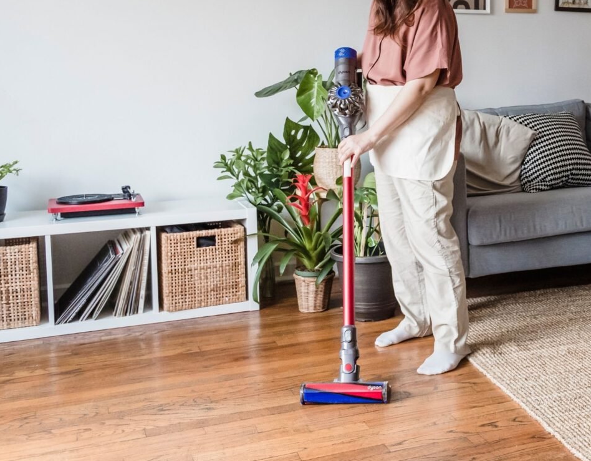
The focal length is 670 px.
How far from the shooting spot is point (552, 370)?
6.75 feet

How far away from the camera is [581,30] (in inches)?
140

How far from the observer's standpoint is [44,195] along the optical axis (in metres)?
2.76

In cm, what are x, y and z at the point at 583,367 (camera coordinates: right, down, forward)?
(89, 42, 208)

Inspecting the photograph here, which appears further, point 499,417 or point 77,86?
point 77,86

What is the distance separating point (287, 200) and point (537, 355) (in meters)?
1.11

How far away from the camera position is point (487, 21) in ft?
11.0

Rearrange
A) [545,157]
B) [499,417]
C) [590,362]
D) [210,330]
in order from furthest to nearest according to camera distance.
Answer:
[545,157] > [210,330] > [590,362] > [499,417]

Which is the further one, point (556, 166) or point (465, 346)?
point (556, 166)

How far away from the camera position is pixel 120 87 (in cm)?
279

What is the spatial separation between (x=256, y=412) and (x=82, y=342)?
888 mm

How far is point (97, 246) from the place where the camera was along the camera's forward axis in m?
2.87

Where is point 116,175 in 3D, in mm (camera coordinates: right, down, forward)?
(-765, -234, 2843)

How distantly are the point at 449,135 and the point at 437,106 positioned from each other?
97 millimetres

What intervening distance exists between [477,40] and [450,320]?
182cm

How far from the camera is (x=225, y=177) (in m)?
2.84

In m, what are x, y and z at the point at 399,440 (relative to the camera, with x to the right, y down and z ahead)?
(0.26, 0.52, 1.67)

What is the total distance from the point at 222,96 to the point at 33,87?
779 mm

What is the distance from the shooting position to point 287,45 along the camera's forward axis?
3015 millimetres

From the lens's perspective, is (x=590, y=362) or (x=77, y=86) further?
(x=77, y=86)

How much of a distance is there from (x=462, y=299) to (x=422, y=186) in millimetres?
380

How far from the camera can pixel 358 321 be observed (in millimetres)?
2567

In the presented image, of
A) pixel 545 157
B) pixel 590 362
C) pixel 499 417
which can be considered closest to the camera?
pixel 499 417
